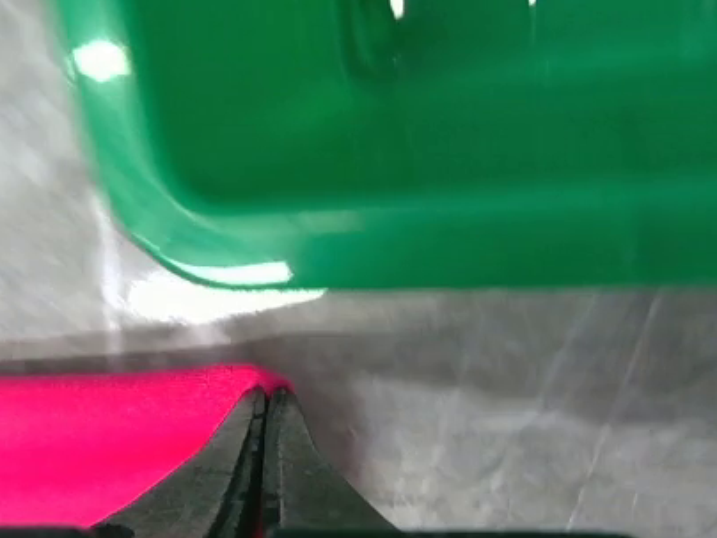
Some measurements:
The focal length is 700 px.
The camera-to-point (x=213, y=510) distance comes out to 8cm.
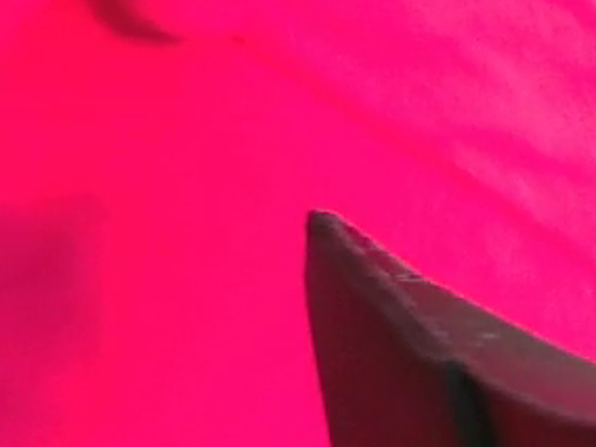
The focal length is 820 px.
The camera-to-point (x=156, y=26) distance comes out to 20cm.
